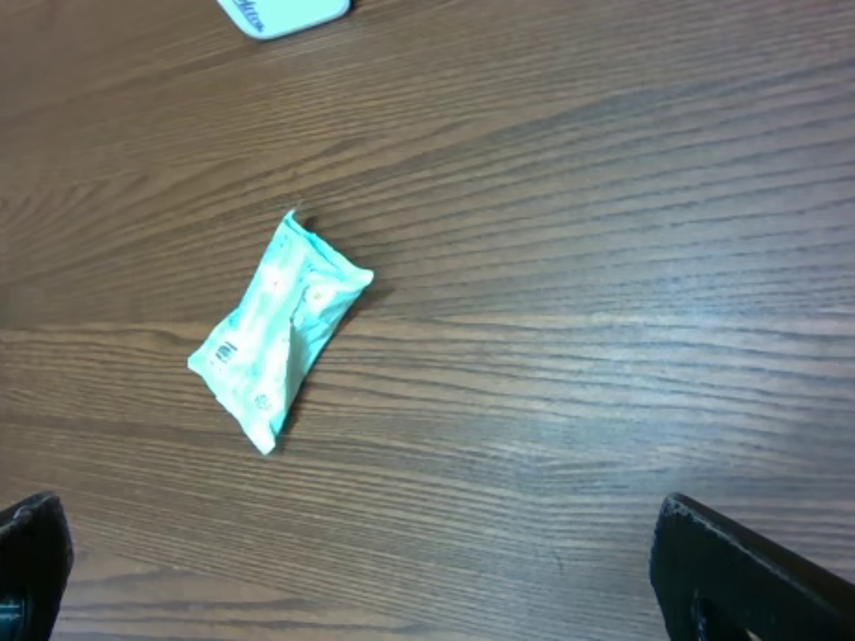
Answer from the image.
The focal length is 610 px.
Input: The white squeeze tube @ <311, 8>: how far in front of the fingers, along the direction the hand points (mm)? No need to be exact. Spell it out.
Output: three hundred eighty-six millimetres
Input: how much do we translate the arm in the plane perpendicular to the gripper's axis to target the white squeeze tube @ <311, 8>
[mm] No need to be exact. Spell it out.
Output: thirty-four millimetres to the left; eighty-six millimetres up
